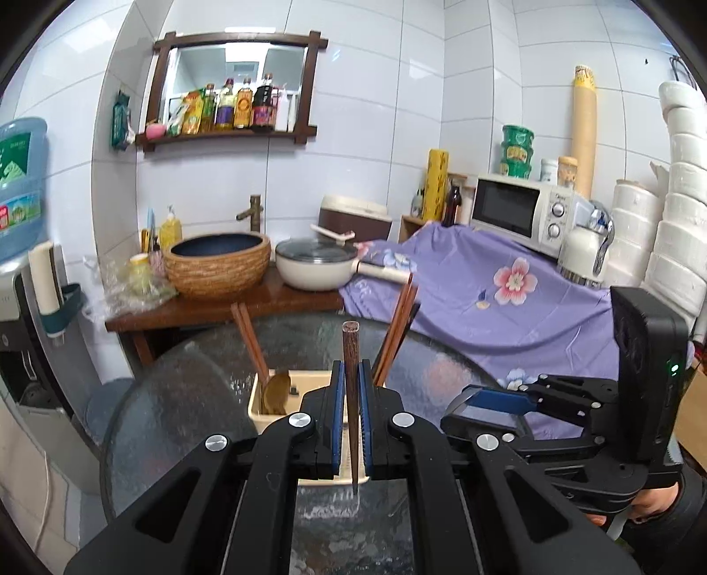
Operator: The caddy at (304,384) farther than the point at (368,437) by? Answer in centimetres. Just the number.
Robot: 22.8
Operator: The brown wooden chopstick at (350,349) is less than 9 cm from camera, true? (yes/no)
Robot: no
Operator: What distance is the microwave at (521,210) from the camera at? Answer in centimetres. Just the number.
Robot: 82.3
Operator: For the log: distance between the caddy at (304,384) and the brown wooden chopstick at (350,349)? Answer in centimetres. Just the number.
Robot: 20.7
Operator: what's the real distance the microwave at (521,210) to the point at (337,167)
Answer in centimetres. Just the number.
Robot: 80.8
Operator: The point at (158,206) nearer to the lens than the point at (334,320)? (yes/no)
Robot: no
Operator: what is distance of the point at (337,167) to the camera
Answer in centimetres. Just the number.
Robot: 113.8
